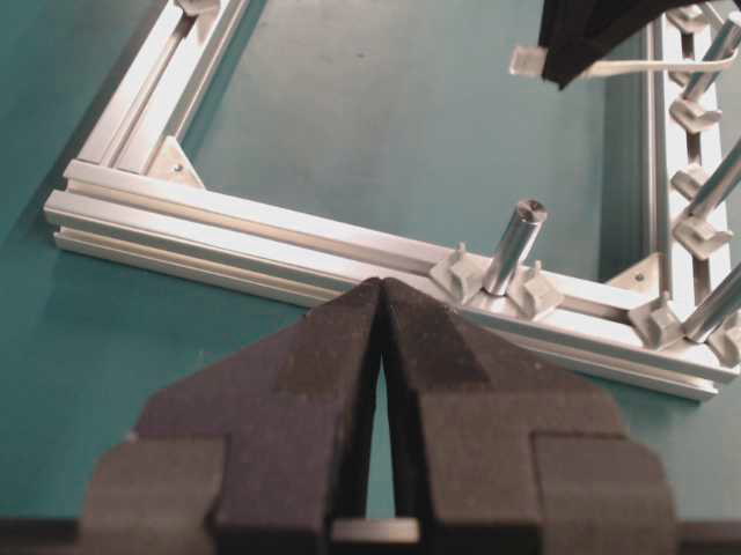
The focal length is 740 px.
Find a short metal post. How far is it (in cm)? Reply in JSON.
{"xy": [528, 216], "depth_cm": 27.7}
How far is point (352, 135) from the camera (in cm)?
39.9
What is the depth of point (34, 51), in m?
0.406
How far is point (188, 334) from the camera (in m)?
0.322
